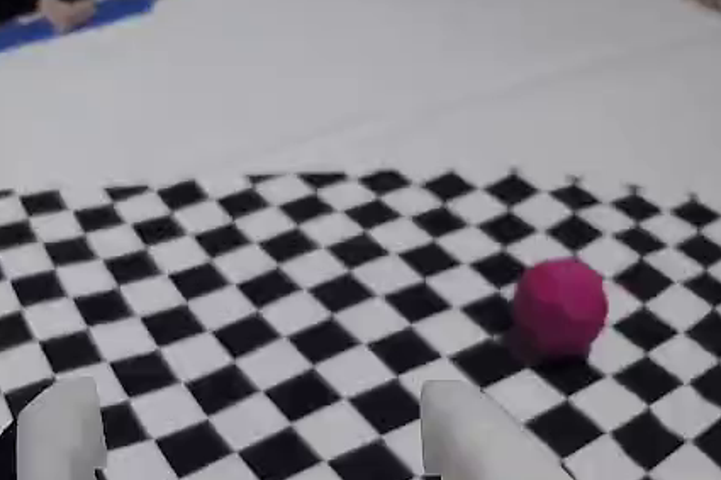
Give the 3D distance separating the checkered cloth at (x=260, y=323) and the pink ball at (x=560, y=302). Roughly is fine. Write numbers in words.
Eleven centimetres

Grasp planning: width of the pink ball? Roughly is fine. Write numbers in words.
Three centimetres

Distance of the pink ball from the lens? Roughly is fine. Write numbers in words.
Thirty centimetres

